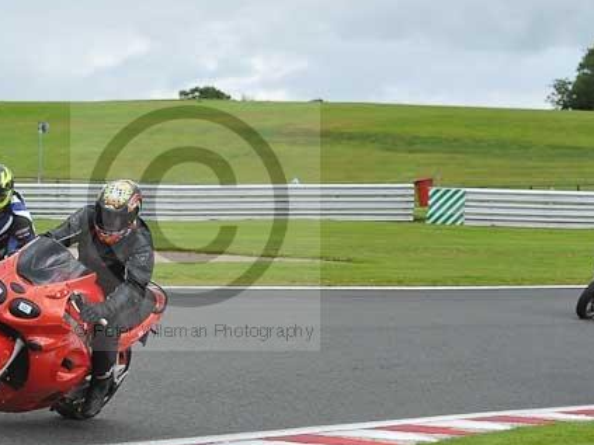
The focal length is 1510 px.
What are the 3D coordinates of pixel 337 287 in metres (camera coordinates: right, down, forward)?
(0.61, 0.97, 22.64)

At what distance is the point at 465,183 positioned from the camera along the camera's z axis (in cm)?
6476

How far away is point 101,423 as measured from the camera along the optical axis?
35.2 feet

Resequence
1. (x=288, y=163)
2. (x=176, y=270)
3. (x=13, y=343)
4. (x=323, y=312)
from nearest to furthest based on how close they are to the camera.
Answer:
(x=13, y=343) < (x=323, y=312) < (x=176, y=270) < (x=288, y=163)

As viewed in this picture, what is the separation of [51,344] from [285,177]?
52.1 m

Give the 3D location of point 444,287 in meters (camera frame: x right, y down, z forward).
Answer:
(2.27, 1.00, 23.50)

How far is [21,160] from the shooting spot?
72.7 m

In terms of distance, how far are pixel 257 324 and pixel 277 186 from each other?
22002 mm

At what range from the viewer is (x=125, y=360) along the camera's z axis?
10822mm

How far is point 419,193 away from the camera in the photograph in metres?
41.9

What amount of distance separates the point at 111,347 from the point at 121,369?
555mm

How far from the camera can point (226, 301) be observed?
2054 cm

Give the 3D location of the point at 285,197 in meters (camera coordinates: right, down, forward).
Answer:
(-0.30, -0.66, 39.42)

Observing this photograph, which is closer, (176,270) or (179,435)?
(179,435)

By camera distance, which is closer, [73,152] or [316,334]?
[316,334]

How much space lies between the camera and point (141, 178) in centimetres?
5717

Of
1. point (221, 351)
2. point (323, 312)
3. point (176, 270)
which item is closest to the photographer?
point (221, 351)

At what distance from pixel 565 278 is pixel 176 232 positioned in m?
12.1

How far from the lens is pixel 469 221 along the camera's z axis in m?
39.4

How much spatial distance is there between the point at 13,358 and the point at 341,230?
26545 mm

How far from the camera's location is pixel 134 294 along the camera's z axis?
10236 mm

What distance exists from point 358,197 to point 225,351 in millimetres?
24711

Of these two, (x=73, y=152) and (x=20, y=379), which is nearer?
(x=20, y=379)
